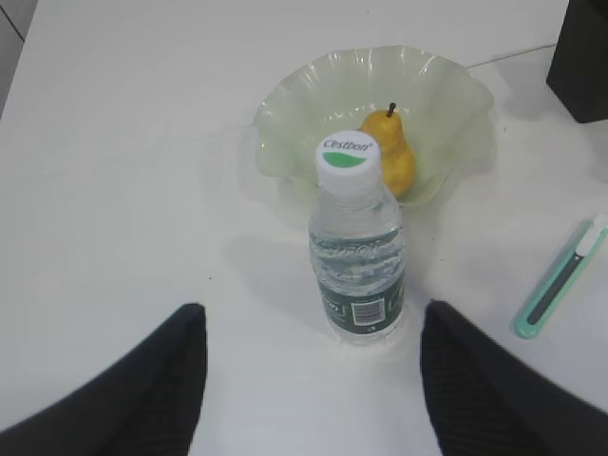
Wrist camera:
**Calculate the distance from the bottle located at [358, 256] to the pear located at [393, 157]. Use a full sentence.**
The distance of the bottle located at [358, 256] from the pear located at [393, 157] is about 152 mm.

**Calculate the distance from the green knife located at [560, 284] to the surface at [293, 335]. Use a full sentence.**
The distance of the green knife located at [560, 284] from the surface at [293, 335] is about 203 mm.

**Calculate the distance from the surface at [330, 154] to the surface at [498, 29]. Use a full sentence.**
The distance of the surface at [330, 154] from the surface at [498, 29] is about 450 mm.

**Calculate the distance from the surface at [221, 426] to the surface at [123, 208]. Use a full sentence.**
The distance of the surface at [221, 426] from the surface at [123, 208] is about 248 mm.

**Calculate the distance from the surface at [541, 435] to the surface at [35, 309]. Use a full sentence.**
The distance of the surface at [541, 435] from the surface at [35, 309] is about 448 mm.

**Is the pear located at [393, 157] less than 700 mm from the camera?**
yes

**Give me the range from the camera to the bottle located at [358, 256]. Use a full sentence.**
Relative to the camera, the bottle located at [358, 256] sits at a depth of 260 mm.

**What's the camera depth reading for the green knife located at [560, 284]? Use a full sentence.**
The camera depth at the green knife located at [560, 284] is 350 mm.

